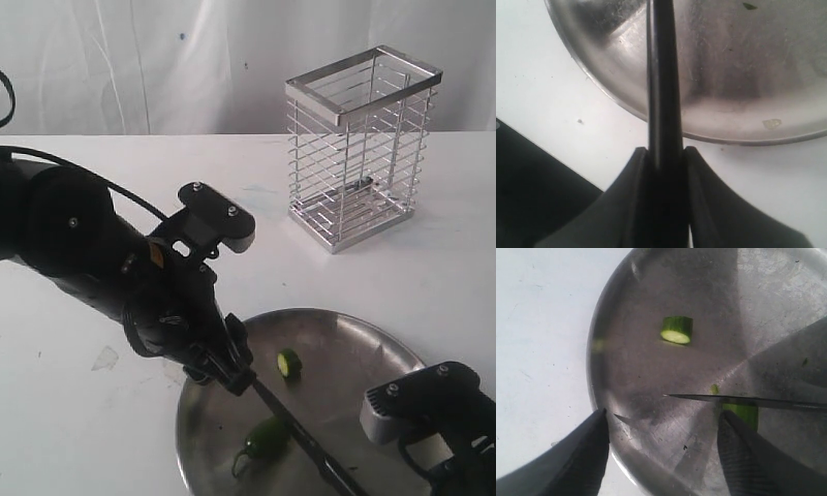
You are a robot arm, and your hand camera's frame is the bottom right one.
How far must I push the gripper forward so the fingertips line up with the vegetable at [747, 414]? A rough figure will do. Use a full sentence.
The approach depth from the fingertips to the vegetable at [747, 414] is about 5 cm.

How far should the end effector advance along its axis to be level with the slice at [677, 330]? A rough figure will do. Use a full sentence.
Along the gripper's pointing direction, the slice at [677, 330] lies ahead of the fingertips by 7 cm.

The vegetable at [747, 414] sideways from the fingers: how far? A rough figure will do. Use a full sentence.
The side offset from the fingertips to the vegetable at [747, 414] works out to 6 cm to the right.

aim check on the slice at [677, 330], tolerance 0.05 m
Yes.

